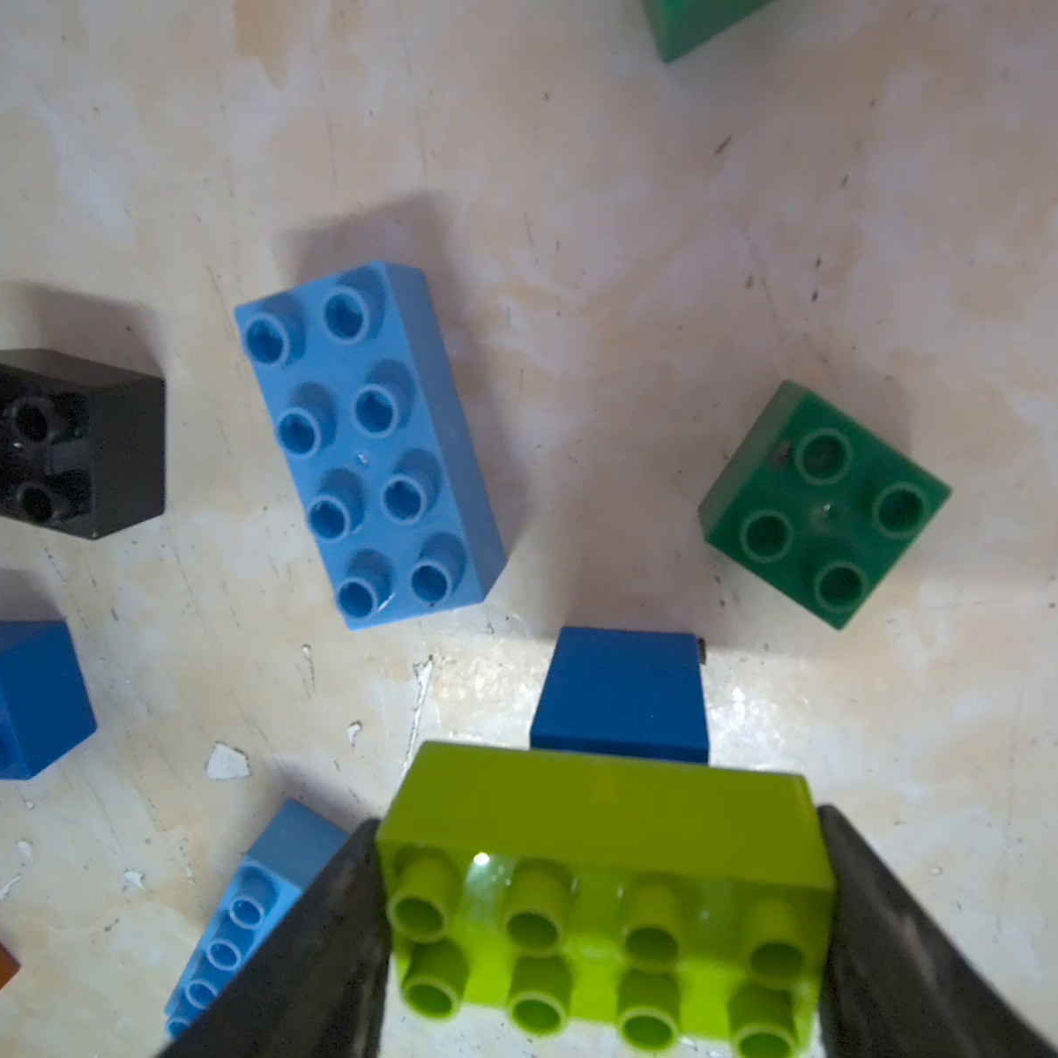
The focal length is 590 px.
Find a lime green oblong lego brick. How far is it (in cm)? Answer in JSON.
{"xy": [605, 898], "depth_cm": 8.2}
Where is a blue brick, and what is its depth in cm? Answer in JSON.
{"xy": [621, 697], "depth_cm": 11.8}
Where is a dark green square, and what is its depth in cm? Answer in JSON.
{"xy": [821, 505], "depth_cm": 10.8}
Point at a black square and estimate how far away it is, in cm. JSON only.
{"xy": [55, 438], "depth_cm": 11.9}
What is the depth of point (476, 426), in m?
0.132
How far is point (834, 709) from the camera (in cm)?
14.0
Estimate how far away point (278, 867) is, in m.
0.149
